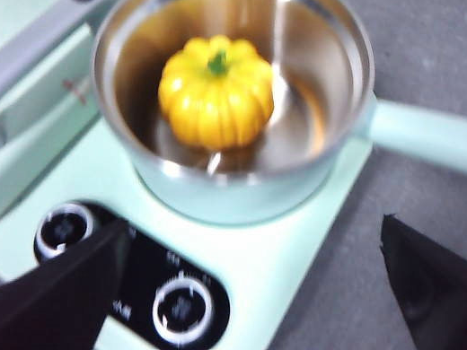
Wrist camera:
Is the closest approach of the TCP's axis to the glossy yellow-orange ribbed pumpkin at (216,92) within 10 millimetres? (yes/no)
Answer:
No
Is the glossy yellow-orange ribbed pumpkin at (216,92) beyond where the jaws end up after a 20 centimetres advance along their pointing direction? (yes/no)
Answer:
No
